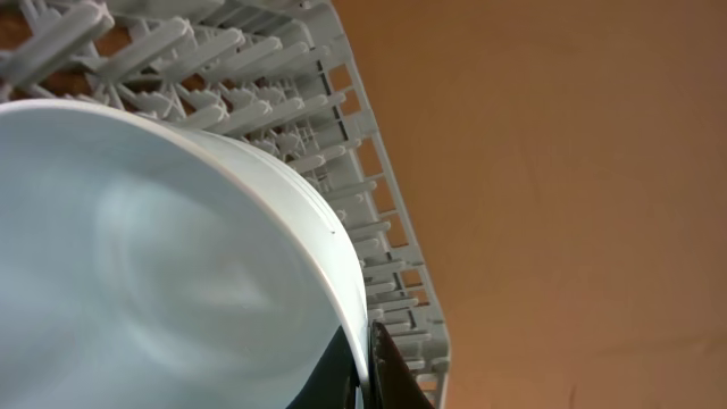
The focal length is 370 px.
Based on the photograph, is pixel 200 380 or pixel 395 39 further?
pixel 395 39

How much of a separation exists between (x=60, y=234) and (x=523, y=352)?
58.8cm

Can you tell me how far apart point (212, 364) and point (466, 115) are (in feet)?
1.464

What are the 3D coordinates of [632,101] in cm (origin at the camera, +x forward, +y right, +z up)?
(43.2, 32.2, 12.1)

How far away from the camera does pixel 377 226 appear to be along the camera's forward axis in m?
0.480

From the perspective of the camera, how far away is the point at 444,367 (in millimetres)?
492

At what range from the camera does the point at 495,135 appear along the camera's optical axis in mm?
489

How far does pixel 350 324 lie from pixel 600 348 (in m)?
0.585

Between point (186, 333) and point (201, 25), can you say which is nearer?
point (186, 333)

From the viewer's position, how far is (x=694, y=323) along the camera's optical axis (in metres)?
0.468

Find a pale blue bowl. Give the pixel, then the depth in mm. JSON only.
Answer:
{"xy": [170, 251], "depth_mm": 130}

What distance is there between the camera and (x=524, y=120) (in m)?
0.474

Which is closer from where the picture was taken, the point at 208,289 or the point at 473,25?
the point at 208,289

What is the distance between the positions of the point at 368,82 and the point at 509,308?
386 mm

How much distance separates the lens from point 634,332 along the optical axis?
1.618ft

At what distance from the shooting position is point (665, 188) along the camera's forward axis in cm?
43.9

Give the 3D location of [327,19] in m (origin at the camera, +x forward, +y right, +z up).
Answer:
(0.425, -0.037, 0.213)

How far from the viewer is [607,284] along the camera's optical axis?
0.488 m
